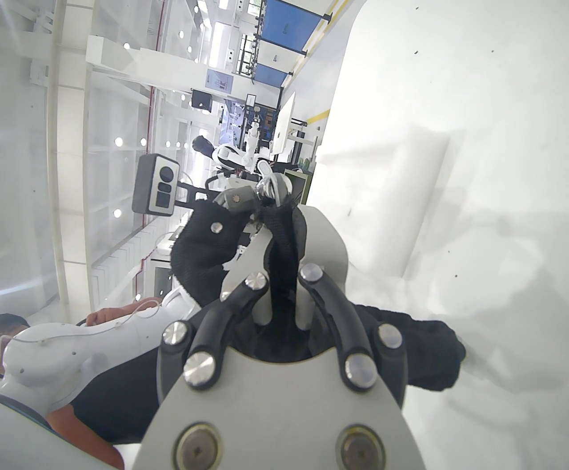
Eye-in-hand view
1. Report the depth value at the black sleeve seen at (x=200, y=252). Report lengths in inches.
4.5 in
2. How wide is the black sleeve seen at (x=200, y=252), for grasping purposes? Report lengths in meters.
0.030 m
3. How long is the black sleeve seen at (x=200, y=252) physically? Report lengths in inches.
1.9 in
